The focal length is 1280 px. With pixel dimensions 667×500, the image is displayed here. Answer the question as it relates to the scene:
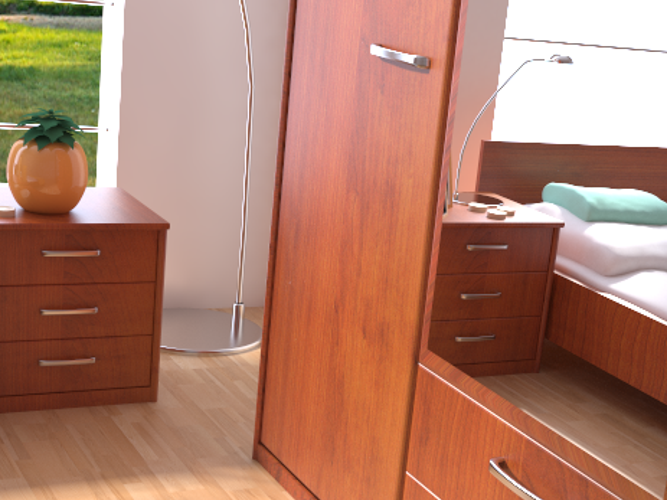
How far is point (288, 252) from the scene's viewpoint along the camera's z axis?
2538 millimetres

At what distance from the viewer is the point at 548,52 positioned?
1.73 m

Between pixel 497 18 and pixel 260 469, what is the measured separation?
1208 mm

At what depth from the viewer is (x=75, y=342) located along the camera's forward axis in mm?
2885

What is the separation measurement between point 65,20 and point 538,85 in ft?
12.4

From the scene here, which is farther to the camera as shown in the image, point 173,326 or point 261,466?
point 173,326

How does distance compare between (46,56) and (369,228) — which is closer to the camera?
(369,228)

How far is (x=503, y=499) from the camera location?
73.5 inches

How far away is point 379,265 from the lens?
2193 mm

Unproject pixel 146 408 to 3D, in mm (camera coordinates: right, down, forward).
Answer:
(-425, 363, 2952)

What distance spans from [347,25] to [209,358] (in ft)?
4.26

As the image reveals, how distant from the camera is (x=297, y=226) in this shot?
250 centimetres

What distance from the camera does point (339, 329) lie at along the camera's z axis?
2.34 metres

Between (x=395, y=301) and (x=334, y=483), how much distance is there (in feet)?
1.40

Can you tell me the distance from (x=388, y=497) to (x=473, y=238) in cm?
53

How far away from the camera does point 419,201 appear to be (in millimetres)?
2064

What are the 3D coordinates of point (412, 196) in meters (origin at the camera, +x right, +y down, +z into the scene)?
(0.13, -0.09, 2.09)

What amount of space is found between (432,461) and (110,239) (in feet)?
3.59

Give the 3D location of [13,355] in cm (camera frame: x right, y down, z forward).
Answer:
(-69, 23, 283)

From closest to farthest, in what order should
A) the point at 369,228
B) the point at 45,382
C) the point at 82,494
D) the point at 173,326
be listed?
the point at 369,228, the point at 82,494, the point at 45,382, the point at 173,326

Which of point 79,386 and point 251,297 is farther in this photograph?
point 251,297

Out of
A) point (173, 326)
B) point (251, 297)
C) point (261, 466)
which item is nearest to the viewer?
point (261, 466)

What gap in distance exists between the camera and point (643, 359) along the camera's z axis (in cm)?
155
